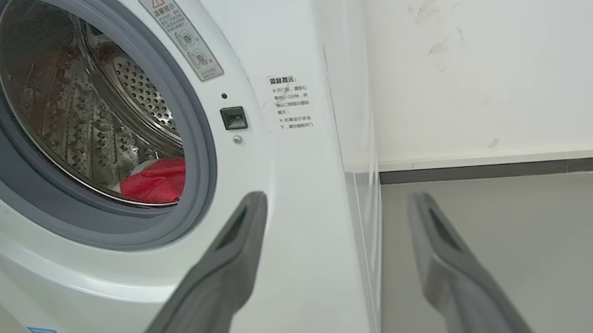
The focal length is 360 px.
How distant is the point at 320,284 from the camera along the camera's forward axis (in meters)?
0.425

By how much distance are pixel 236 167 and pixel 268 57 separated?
0.133m

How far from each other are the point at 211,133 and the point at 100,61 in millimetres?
591

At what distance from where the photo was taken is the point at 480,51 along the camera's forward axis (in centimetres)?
79.7

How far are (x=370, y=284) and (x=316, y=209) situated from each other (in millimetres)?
204

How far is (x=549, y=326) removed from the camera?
563 mm

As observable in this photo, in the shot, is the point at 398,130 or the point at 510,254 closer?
the point at 510,254

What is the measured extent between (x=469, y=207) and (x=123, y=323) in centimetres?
78.9

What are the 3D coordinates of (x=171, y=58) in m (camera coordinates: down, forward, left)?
(-0.098, 0.338, 0.113)

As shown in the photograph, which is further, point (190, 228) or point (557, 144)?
point (557, 144)

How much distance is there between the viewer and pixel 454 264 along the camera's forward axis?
0.079 metres

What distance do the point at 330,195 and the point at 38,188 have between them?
42.4cm

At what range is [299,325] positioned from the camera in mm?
480

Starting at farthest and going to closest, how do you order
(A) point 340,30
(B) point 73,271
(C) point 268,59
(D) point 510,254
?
(D) point 510,254 → (B) point 73,271 → (A) point 340,30 → (C) point 268,59

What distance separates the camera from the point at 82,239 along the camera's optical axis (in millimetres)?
503

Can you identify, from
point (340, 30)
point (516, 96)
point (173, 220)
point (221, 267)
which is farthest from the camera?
point (516, 96)

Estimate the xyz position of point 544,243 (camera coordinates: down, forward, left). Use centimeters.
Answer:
(16.7, 71.4, -53.9)

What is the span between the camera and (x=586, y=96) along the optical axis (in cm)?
78.2

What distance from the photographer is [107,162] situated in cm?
77.1

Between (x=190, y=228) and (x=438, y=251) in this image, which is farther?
(x=190, y=228)

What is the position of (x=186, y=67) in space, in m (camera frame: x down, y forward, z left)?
(-0.090, 0.335, 0.098)

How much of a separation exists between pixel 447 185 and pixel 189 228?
0.760m

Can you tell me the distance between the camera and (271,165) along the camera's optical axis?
1.143ft
